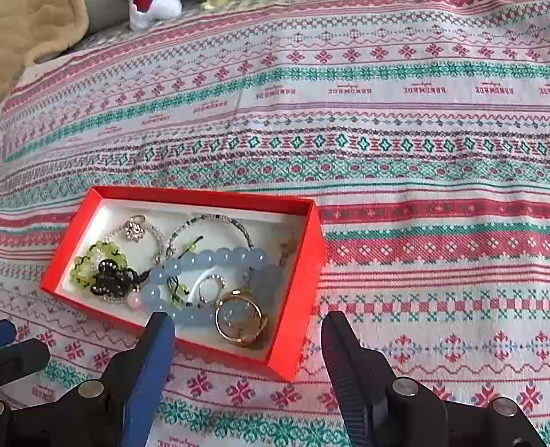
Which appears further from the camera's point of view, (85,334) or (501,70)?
(501,70)

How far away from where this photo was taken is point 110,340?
0.238 meters

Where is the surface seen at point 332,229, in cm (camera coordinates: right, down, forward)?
(4.0, 0.4, 24.5)

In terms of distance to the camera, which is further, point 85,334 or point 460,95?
point 460,95

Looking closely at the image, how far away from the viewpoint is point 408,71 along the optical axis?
30.3cm

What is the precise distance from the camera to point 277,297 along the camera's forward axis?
7.31 inches

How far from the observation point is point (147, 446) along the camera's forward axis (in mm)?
179

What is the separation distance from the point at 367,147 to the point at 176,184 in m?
0.163

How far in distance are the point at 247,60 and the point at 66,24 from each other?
22.78 inches

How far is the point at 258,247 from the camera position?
199 mm

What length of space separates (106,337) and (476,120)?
0.356 meters

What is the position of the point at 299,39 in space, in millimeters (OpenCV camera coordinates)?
(30, -201, 348)

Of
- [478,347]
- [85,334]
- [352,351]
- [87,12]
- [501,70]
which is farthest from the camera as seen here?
[87,12]

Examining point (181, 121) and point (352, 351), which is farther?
point (181, 121)

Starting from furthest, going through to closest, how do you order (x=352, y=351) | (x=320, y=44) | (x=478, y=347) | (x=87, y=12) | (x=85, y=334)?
(x=87, y=12), (x=320, y=44), (x=85, y=334), (x=478, y=347), (x=352, y=351)

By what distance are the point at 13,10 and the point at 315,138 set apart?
917 millimetres

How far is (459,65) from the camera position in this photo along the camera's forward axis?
0.284m

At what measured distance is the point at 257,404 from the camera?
0.612 ft

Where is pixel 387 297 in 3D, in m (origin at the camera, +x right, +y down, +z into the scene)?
(0.070, 0.045, 0.207)

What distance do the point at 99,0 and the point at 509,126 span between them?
2.616ft

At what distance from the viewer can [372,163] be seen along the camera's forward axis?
25.8 centimetres

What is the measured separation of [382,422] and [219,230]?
0.168 meters

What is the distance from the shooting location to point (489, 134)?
25.2 centimetres
